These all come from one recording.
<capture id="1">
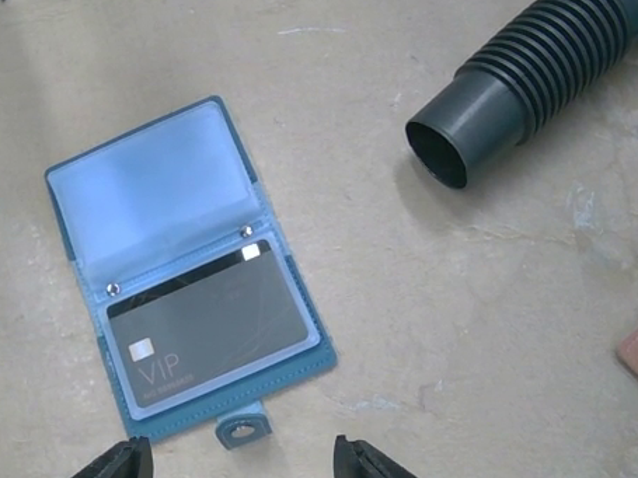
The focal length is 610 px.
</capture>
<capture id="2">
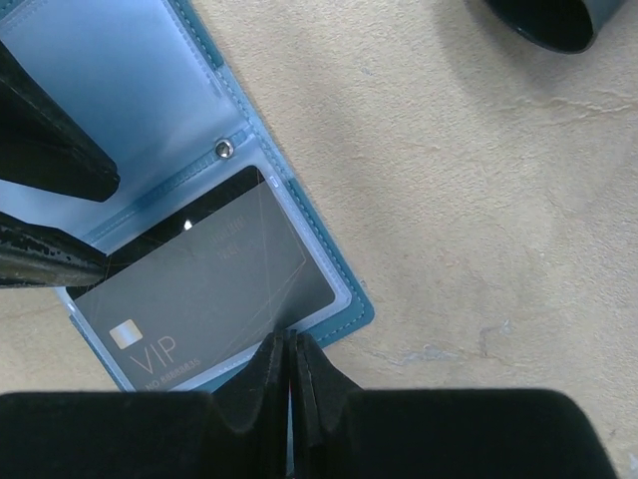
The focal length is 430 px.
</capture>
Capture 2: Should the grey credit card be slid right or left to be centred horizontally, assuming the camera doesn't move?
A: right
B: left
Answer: A
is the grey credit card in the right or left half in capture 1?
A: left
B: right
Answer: A
